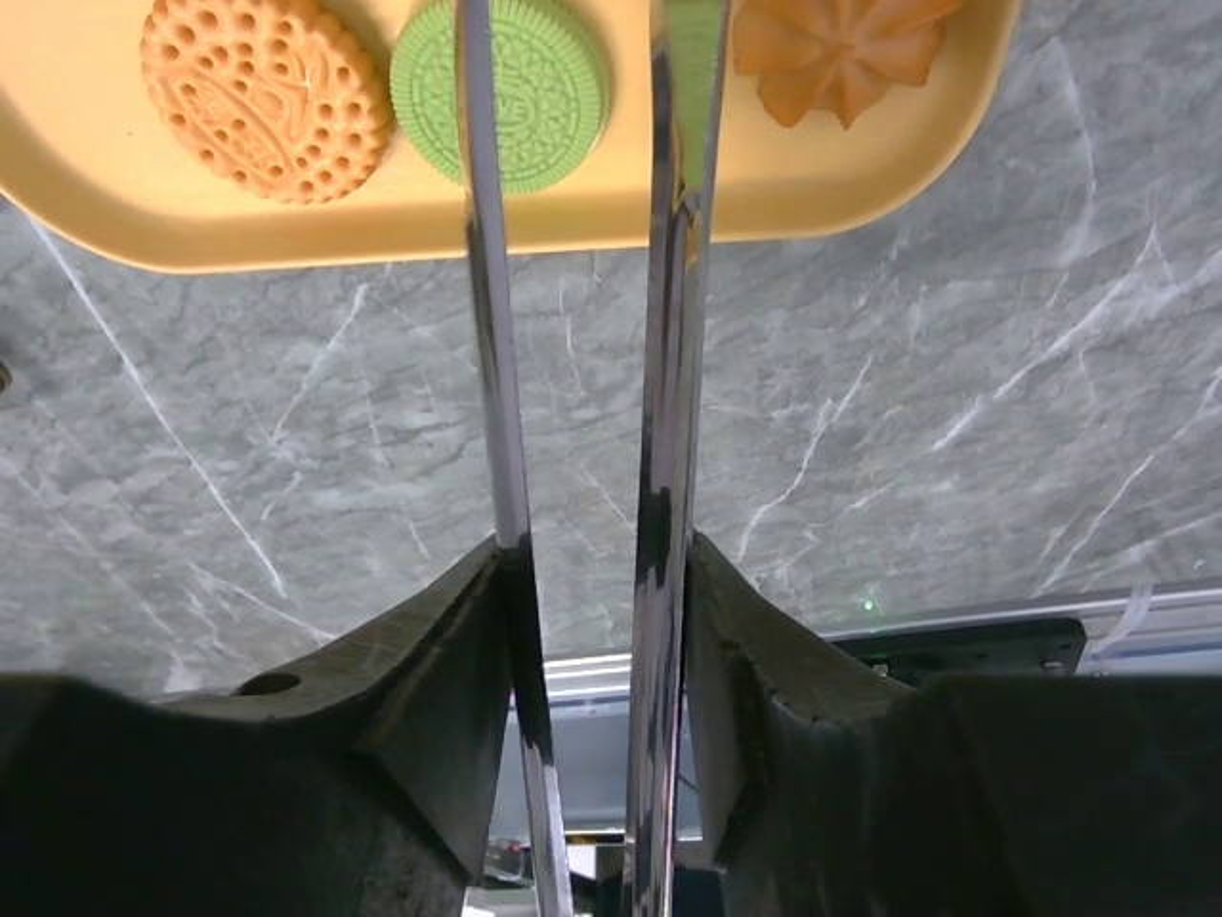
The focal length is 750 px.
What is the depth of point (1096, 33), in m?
0.15
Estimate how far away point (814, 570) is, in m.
0.34
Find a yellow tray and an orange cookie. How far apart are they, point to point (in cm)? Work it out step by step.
Yellow tray: at (90, 161), depth ~ 17.7 cm
Orange cookie: at (260, 85), depth ~ 15.1 cm
Difference in the image plane ~ 5.4 cm
Depth difference = 17.7 - 15.1 = 2.6 cm
Distance = sqrt(difference in the image plane**2 + depth difference**2) = sqrt(5.4**2 + 2.6**2) = 6.0 cm
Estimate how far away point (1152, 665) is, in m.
0.41
